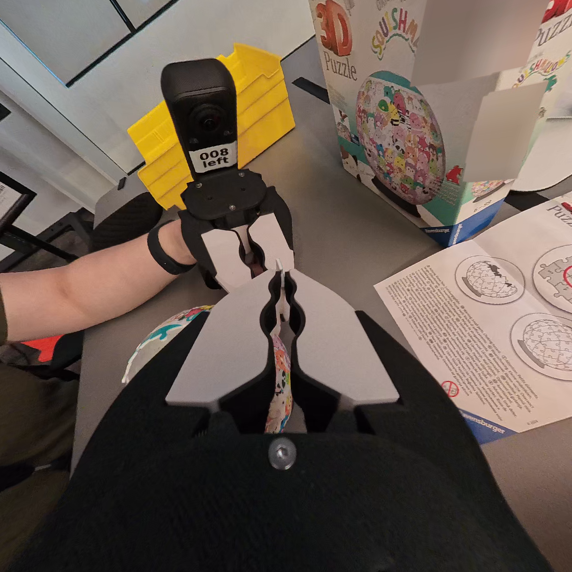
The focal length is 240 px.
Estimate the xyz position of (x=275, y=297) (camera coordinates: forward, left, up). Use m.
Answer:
(0.125, 0.006, -0.006)

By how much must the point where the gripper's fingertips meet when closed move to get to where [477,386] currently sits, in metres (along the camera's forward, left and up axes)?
(0.042, -0.151, -0.086)

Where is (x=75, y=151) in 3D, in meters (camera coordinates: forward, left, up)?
(1.947, 1.708, 1.091)

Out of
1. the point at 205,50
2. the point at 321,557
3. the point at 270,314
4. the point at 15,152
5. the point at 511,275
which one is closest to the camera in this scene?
the point at 321,557

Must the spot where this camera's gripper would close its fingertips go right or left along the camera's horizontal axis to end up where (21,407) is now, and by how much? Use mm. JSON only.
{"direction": "left", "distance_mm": 326}

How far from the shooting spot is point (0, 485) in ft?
0.836

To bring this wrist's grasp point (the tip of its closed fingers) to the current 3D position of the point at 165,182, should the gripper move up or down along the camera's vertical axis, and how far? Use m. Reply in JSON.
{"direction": "up", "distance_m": 0.167}

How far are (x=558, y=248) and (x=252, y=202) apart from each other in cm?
26.5

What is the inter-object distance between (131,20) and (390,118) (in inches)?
112.16

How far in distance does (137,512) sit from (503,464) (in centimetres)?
22.8

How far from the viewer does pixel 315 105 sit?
458 millimetres

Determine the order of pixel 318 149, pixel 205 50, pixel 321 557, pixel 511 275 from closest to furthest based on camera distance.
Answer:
pixel 321 557 → pixel 511 275 → pixel 318 149 → pixel 205 50

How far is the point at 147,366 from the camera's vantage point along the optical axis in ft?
0.242

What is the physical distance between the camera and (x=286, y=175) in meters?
0.394

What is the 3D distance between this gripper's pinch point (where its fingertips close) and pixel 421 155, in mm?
160

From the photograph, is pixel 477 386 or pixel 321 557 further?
pixel 477 386

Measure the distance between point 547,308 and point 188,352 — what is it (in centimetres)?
26.7

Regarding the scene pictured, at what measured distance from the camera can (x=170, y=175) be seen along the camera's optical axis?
39.8 cm

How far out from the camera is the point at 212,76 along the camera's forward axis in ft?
0.480

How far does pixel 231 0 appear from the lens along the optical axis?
1.979 meters

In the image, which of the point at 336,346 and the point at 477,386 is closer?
the point at 336,346

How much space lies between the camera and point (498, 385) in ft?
0.599

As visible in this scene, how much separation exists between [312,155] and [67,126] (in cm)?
272.1

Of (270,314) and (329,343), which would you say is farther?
(270,314)

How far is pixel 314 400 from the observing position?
70 mm

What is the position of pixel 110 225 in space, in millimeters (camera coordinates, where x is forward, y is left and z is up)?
(515, 377, 129)

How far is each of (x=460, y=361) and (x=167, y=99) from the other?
0.284m
